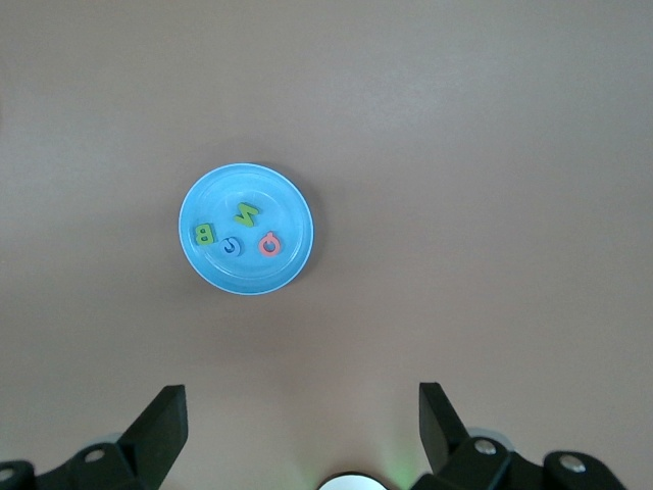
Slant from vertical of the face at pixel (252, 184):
80 degrees
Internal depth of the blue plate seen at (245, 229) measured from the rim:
19 millimetres
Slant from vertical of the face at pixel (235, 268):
80 degrees
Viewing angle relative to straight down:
15 degrees
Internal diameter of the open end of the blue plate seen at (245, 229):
187 millimetres
